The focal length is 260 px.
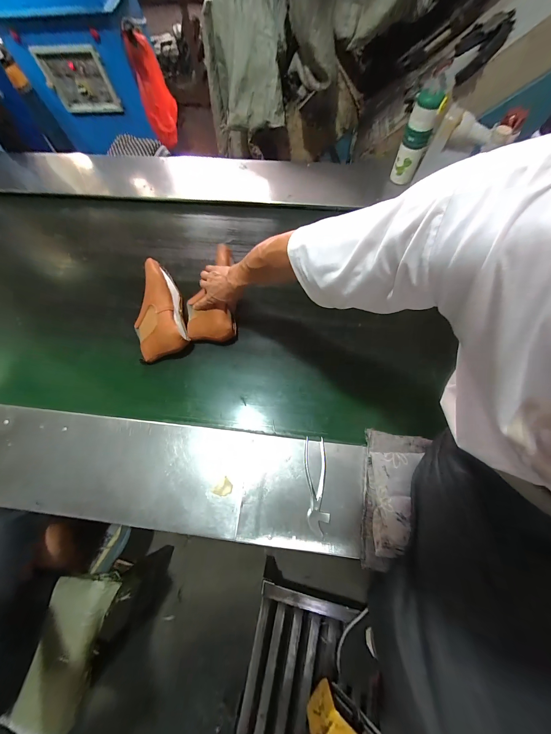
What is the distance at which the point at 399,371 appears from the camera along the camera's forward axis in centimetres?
67.0

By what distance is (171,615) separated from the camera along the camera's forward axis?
104.9cm

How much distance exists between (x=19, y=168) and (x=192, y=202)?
894 mm

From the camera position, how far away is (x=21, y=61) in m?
1.429

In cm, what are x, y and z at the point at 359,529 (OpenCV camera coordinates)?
(17.1, 33.0, 53.1)

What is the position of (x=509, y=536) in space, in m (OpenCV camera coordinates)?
(0.346, 0.251, 0.388)

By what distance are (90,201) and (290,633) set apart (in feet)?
5.532

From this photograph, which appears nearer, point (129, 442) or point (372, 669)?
point (129, 442)

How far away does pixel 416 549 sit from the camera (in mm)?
476

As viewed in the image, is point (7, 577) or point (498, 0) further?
point (498, 0)

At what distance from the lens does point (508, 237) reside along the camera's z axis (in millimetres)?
171

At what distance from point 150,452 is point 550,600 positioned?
0.730 meters

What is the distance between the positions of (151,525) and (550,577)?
676mm

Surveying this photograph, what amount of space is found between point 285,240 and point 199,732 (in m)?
1.639

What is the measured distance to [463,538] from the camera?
1.420 ft

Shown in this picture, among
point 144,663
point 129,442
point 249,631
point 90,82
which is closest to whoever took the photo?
point 129,442

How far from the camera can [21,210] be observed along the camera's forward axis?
40.73 inches

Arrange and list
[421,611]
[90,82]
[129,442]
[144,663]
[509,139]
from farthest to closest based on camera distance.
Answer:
[90,82], [144,663], [509,139], [129,442], [421,611]

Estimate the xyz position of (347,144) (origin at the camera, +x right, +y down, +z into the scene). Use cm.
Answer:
(30.3, -93.5, 110.2)

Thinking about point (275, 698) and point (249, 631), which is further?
point (249, 631)

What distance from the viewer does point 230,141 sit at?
125.6 cm

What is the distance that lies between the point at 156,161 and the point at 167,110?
971mm

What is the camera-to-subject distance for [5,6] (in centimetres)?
126.8
